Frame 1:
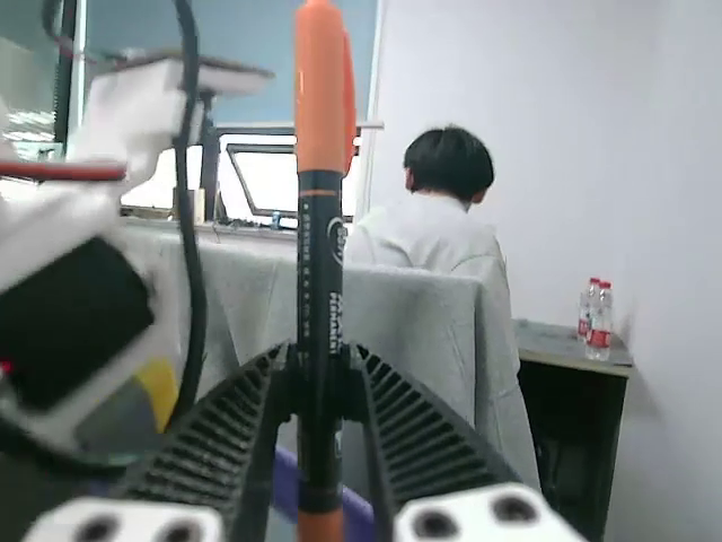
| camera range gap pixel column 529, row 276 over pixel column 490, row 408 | 124 cm |
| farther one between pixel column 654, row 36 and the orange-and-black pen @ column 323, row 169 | pixel column 654, row 36 |
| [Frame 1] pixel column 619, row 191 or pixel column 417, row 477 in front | pixel column 417, row 477 |
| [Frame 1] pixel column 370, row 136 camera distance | 216 cm |
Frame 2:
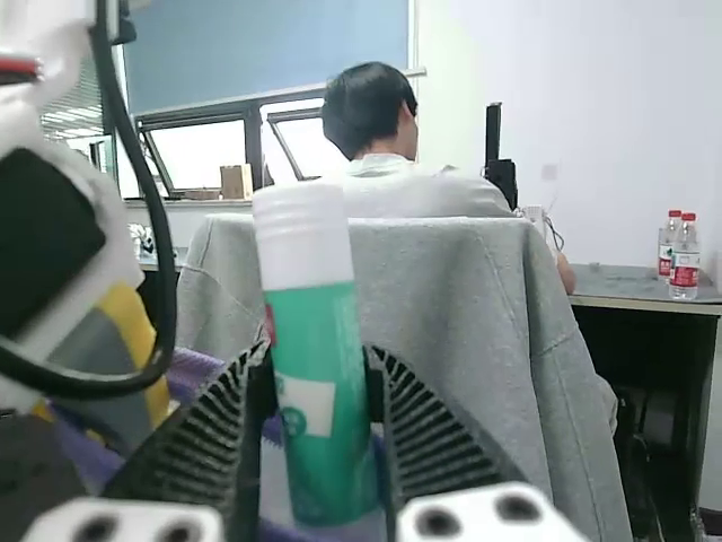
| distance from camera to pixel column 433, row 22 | 198 cm |
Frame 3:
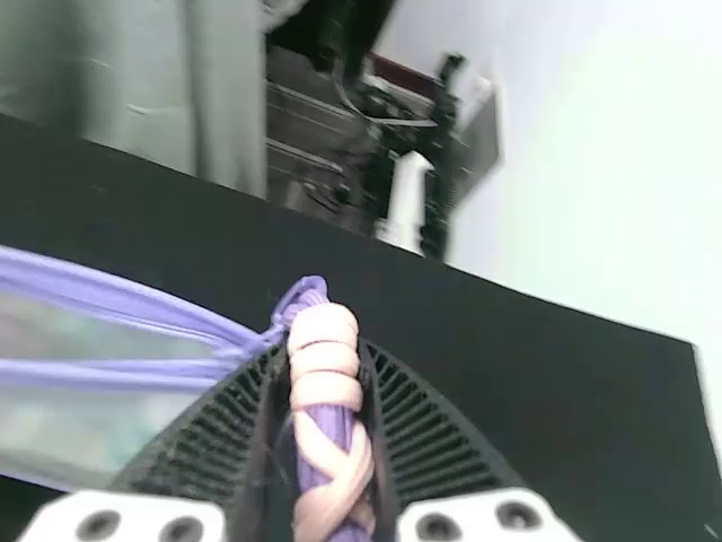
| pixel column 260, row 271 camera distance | 40 cm |
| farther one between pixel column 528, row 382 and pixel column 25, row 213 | pixel column 528, row 382 |
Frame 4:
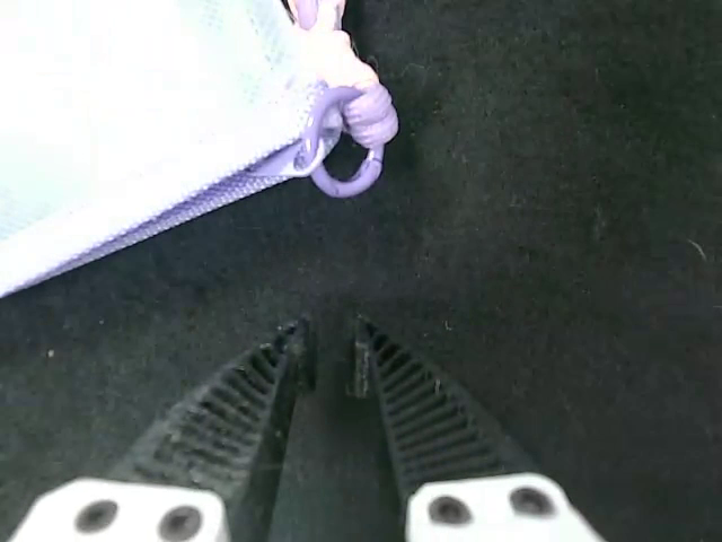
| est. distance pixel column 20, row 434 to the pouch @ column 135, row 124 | 9 cm |
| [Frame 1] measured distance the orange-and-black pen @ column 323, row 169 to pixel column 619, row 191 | 185 cm |
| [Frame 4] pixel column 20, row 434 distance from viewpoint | 14 cm |
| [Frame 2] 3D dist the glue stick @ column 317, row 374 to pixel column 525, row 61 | 196 cm |
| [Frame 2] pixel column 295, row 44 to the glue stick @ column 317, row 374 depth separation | 214 cm |
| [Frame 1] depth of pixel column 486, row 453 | 9 cm |
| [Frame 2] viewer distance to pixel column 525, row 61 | 182 cm |
